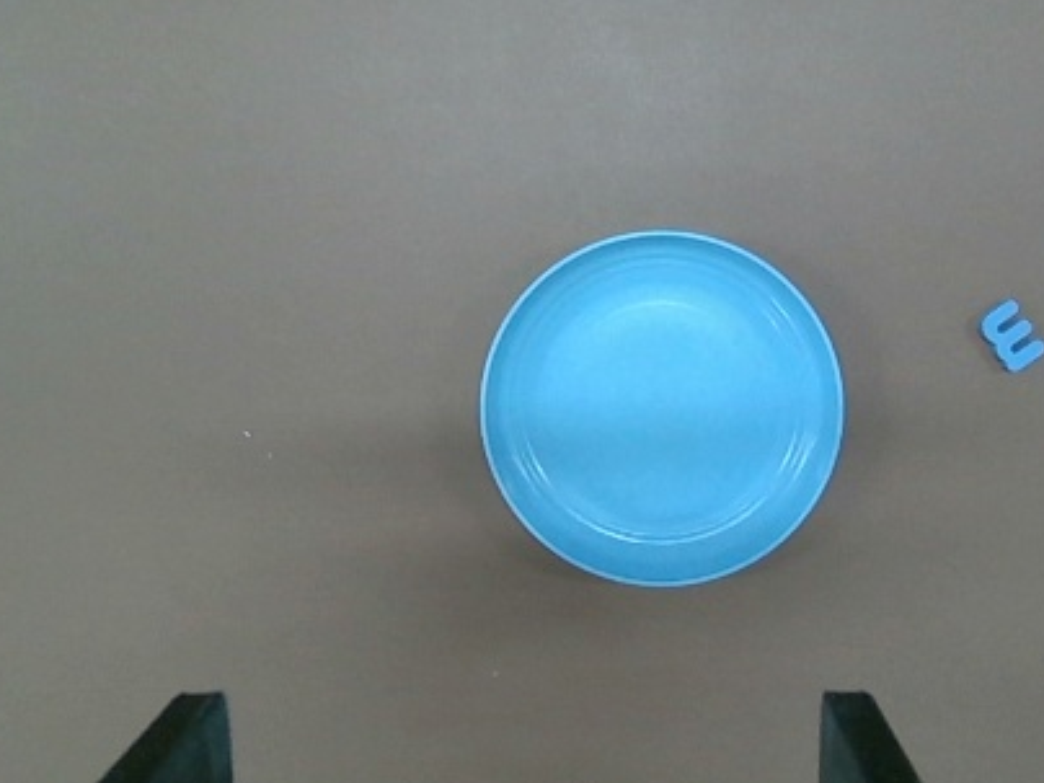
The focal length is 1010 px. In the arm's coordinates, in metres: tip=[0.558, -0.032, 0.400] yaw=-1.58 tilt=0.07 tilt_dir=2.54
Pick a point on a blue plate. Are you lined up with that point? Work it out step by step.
Blue plate: pixel (660, 409)
Spot straight below the gripper: (601, 344)
Gap right in the image ≈ 0.032 m
Gap up in the image ≈ -0.037 m
Image right, in the arm's axes = (cos(yaw), sin(yaw)) = (cos(-1.58), sin(-1.58)) = (-0.009, -1.000)
Image up, in the arm's axes = (-sin(yaw), cos(yaw)) = (1.000, -0.009)
Move = gap right × image right + gap up × image up = 0.032 × (-0.009, -1.000) + (-0.037) × (1.000, -0.009) = (-0.037, -0.032) m
New position = tip + move = (0.558, -0.032) + (-0.037, -0.032) = (0.521, -0.064) m
Length of the move = √((-0.037)² + (-0.032)²) = 0.049 m
Lined up (within 0.02 m)? 0.049 ≥ 0.02, so no
